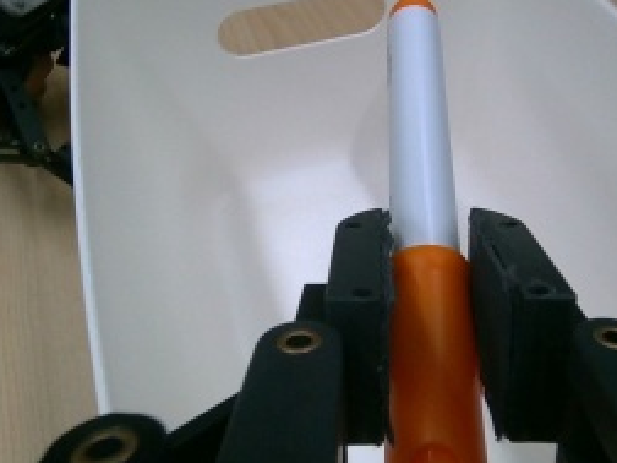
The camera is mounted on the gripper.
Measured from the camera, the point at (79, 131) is 15 centimeters away.
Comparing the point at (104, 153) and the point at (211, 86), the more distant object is the point at (211, 86).
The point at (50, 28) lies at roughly 31 centimeters from the camera.
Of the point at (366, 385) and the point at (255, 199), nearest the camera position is the point at (366, 385).
